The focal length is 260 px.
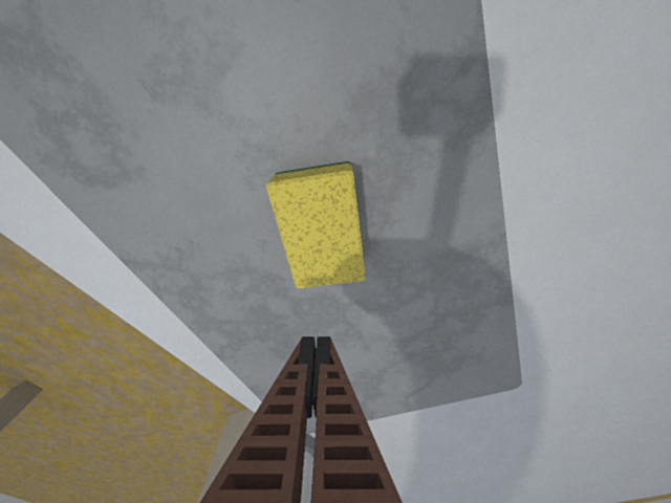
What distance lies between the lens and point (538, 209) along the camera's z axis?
0.215 meters

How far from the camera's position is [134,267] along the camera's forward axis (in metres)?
0.246

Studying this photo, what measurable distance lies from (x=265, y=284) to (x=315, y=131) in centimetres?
14.7

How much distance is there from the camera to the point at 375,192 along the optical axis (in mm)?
208

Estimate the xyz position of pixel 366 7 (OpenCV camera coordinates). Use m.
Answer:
(0.018, -0.142, 0.152)

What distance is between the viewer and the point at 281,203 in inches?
7.11

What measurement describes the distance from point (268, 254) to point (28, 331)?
2.023 metres

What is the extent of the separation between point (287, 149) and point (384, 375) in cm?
28.4

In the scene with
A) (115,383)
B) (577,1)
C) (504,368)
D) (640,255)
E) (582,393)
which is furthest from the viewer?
(115,383)

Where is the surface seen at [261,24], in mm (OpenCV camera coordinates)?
(-44, -135, 156)

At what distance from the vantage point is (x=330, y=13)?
0.153 metres

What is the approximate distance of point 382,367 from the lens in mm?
319

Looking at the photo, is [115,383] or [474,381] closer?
[474,381]

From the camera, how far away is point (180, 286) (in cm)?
25.7

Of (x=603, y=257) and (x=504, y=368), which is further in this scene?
(x=504, y=368)

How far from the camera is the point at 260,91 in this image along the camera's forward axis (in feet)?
0.569

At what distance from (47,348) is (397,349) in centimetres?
211.0
